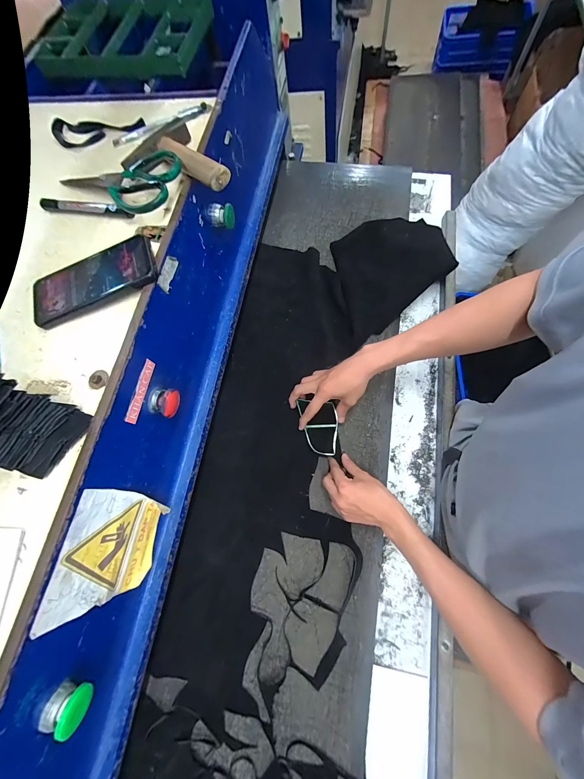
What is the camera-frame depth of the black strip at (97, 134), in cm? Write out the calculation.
Opposite edges: (50, 126), (145, 126)
Real size across the view ≈ 15.2 cm
Apparent size = 145 - 50 = 95 px
Focal length ≈ 290 px
Depth = focal length * real size / apparent size = 290 * 15.2 / 95 = 46.4 cm
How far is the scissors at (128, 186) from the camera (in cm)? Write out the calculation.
Opposite edges: (64, 185), (172, 152)
Real size across the view ≈ 15.7 cm
Apparent size = sqrt((172 - 64)^2 + (185 - 152)^2) = 113 px
Depth = focal length * real size / apparent size = 290 * 15.7 / 113 = 40.3 cm
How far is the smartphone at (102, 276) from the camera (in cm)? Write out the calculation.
Opposite edges: (33, 309), (153, 255)
Real size across the view ≈ 16.3 cm
Apparent size = sqrt((153 - 33)^2 + (309 - 255)^2) = 132 px
Depth = focal length * real size / apparent size = 290 * 16.3 / 132 = 35.8 cm
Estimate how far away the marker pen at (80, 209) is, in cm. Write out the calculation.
Opposite edges: (40, 206), (132, 214)
Real size across the view ≈ 13.0 cm
Apparent size = sqrt((132 - 40)^2 + (214 - 206)^2) = 92 px
Depth = focal length * real size / apparent size = 290 * 13.0 / 92 = 41.0 cm
